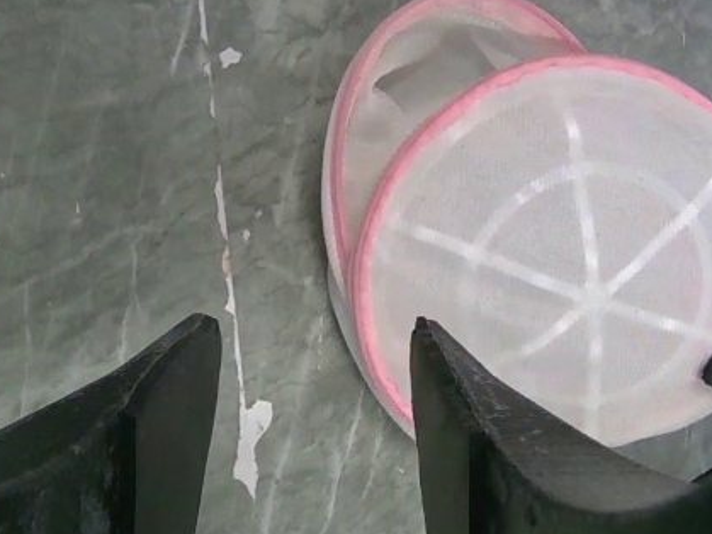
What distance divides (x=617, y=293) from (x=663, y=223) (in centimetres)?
2.8

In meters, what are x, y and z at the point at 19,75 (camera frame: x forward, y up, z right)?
(0.203, 0.054, -0.095)

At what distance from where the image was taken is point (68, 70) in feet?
0.695

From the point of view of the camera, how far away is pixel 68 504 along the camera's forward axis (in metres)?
0.070

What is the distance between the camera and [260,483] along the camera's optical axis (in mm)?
261

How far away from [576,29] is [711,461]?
30.1cm

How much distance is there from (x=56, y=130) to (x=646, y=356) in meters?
0.209

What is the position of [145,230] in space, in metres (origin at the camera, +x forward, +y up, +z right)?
(0.230, 0.012, -0.066)

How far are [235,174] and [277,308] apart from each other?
0.050 metres

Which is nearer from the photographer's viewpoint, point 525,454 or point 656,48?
point 525,454

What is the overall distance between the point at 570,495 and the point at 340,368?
22.1 centimetres

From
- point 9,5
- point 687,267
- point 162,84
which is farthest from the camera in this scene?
point 687,267

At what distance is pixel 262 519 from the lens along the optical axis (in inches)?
10.32

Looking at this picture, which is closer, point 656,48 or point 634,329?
point 634,329

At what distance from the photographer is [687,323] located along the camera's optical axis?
0.260m

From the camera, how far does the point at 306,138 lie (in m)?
0.269

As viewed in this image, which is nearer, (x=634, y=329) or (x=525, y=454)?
(x=525, y=454)

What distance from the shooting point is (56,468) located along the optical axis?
7.3 centimetres

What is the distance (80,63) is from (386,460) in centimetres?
18.8

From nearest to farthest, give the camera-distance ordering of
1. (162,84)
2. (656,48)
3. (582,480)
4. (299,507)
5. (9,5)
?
(582,480) < (9,5) < (162,84) < (299,507) < (656,48)

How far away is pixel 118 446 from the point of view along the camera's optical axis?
0.085m

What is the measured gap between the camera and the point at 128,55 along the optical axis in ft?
0.733

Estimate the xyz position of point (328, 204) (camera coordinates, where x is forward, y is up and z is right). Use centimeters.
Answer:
(25.9, 2.2, -1.0)
